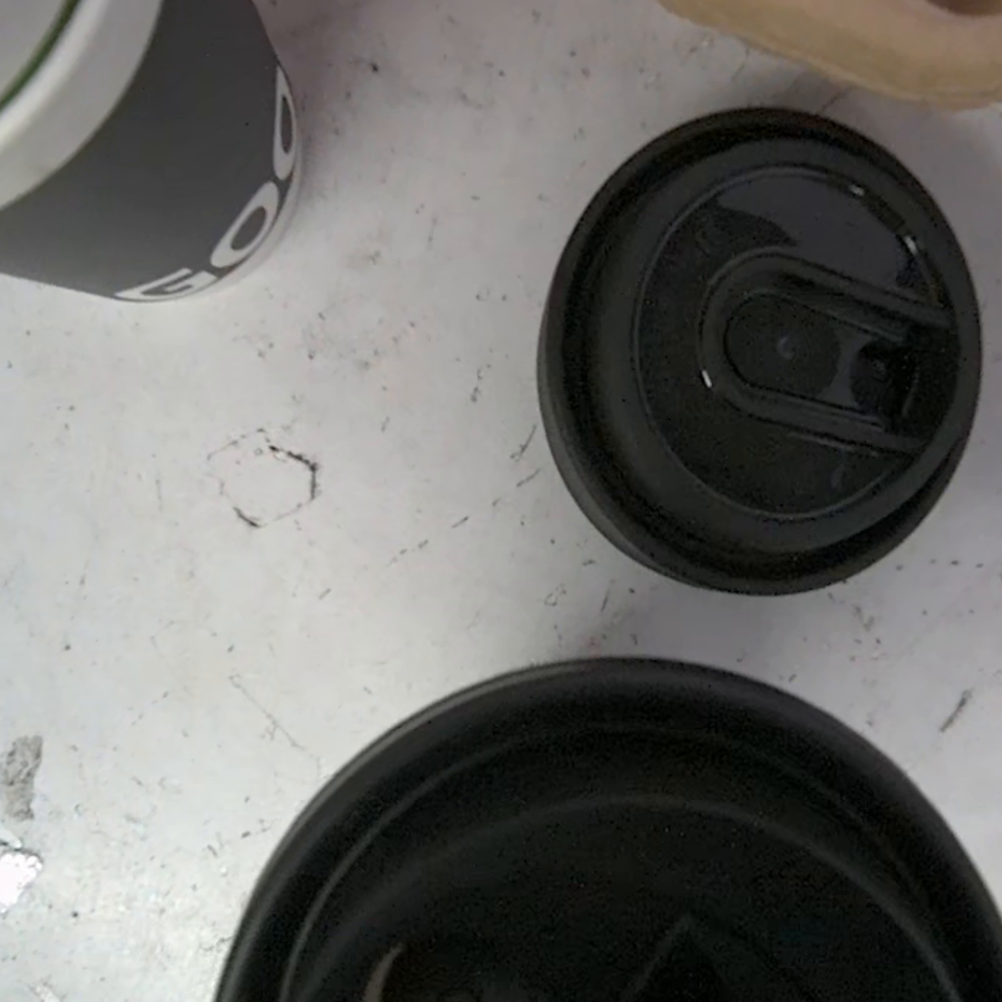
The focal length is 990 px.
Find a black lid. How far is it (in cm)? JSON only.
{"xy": [759, 339], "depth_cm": 18.6}
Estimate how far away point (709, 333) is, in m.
0.18
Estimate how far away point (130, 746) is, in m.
0.23
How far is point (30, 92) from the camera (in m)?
0.12
